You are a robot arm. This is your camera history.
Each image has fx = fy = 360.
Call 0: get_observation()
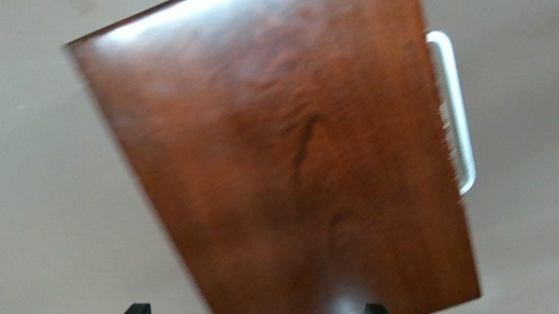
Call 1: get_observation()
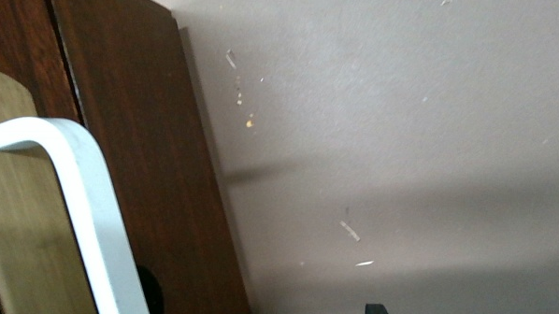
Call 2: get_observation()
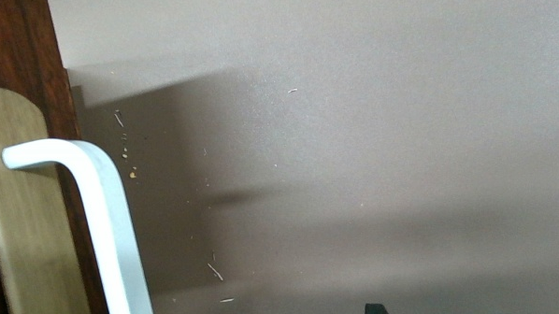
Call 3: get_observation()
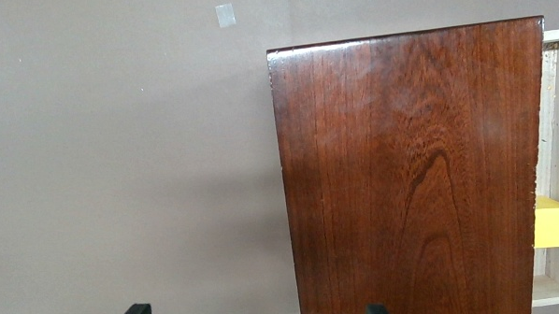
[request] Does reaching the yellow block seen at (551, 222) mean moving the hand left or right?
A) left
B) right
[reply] B)
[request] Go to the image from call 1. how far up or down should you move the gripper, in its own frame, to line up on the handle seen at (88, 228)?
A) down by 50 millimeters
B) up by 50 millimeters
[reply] B)
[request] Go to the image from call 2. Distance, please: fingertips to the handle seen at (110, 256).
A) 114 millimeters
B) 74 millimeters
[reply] B)
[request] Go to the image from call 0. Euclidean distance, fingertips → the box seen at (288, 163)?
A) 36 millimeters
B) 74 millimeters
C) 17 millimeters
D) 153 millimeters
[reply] D)
